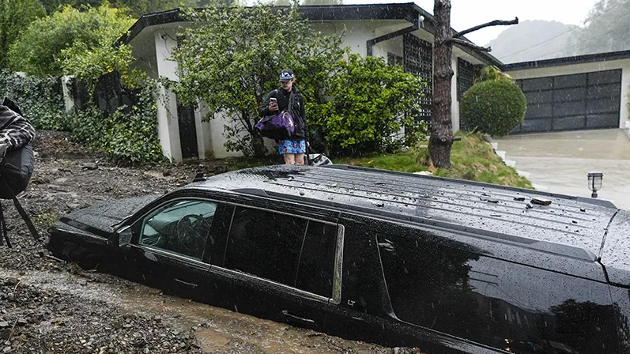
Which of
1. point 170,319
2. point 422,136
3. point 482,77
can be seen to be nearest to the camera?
point 170,319

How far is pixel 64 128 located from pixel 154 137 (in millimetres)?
5481

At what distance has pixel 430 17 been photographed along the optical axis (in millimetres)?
10626

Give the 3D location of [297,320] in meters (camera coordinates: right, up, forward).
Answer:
(-0.13, -0.88, 2.95)

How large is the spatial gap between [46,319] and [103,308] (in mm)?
385

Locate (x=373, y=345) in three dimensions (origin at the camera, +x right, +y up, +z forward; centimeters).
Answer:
(30, -95, 278)

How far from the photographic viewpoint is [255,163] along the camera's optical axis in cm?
975

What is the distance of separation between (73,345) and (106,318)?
1.22 feet

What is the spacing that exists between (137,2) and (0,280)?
2896 cm

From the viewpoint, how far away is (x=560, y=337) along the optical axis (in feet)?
7.68

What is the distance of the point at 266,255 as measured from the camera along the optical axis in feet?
9.84

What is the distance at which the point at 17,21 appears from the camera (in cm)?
1834

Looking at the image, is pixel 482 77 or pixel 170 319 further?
pixel 482 77

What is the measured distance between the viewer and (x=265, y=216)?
3.01 meters

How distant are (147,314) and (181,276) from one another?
0.35m

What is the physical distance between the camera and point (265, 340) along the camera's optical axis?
2.92 meters

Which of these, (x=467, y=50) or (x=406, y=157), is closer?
(x=406, y=157)

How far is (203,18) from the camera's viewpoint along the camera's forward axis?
30.8 feet

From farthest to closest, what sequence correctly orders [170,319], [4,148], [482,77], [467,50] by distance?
[482,77], [467,50], [170,319], [4,148]

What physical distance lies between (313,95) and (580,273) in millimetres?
7394

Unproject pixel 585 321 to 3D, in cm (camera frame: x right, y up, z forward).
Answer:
(114, -62, 228)

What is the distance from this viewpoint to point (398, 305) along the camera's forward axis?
8.71ft

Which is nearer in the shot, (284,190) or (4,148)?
(4,148)
